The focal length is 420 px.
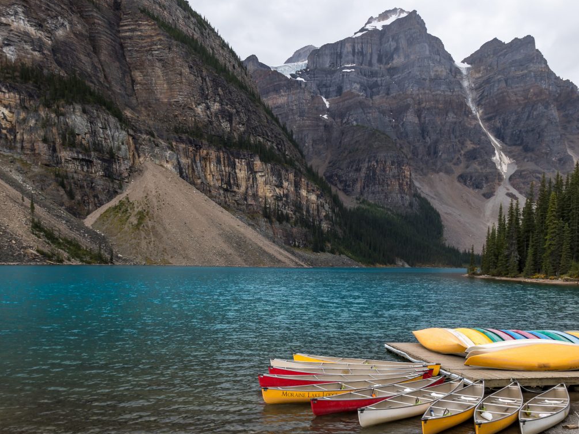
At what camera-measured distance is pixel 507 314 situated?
4941 centimetres

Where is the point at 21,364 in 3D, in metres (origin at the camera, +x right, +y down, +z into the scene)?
(-15.35, 8.47, 24.13)

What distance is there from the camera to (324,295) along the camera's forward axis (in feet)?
235

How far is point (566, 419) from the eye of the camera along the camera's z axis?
18.0m

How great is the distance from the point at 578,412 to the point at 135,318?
3572 centimetres

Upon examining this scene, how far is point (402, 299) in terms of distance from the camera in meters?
67.0

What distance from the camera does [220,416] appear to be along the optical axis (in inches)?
692

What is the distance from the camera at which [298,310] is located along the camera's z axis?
2005 inches

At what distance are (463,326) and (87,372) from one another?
108 ft

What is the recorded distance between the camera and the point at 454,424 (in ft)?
54.6

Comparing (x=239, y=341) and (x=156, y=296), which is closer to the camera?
(x=239, y=341)

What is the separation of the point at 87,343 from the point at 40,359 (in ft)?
15.6

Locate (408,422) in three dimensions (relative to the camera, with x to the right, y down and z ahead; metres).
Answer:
(4.98, 8.60, 17.52)

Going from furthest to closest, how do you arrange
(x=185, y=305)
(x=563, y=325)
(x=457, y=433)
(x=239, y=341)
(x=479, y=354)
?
(x=185, y=305)
(x=563, y=325)
(x=239, y=341)
(x=479, y=354)
(x=457, y=433)

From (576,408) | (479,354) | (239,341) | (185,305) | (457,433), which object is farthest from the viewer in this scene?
(185,305)

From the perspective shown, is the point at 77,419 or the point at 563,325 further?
the point at 563,325

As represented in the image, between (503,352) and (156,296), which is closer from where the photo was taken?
(503,352)

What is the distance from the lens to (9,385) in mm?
20593

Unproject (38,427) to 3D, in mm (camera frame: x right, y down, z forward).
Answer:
(-9445, 7980, 15890)

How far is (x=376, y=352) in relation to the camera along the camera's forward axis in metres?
29.4

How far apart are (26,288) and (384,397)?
196 ft

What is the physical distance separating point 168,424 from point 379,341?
20511 mm

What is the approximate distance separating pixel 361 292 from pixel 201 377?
58.6 meters
